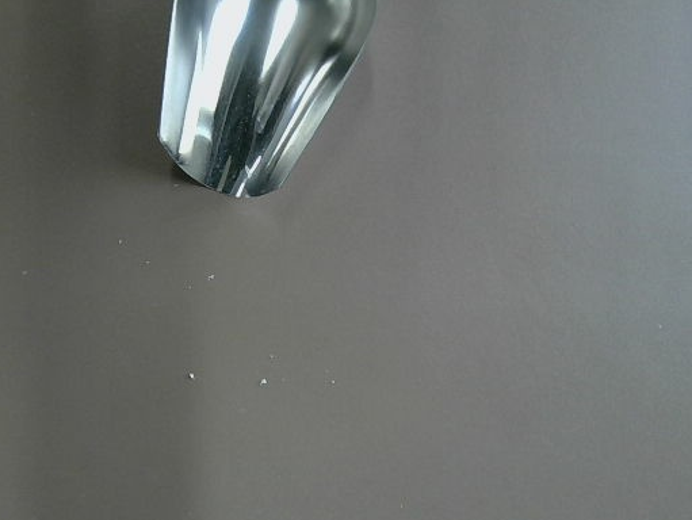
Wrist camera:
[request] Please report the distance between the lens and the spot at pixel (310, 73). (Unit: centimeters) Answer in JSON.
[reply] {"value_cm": 31.6}
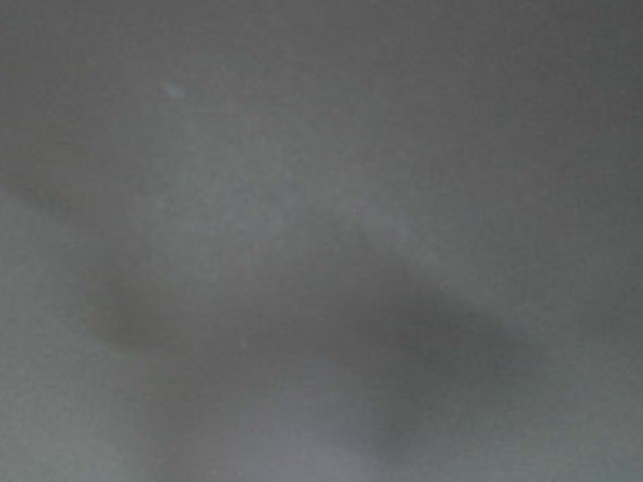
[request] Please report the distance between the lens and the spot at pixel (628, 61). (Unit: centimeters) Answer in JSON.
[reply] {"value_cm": 8.2}
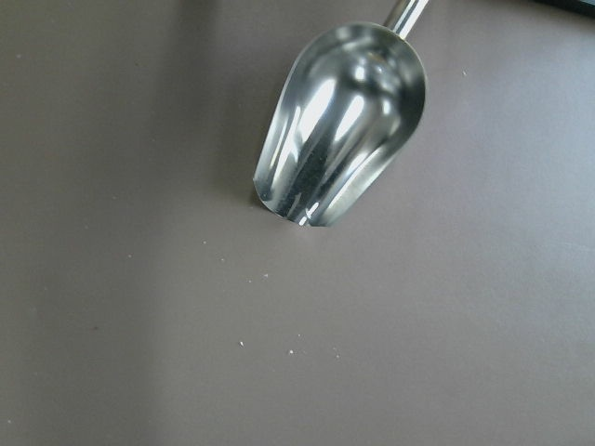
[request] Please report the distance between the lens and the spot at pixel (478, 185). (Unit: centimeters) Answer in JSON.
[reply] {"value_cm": 35.6}
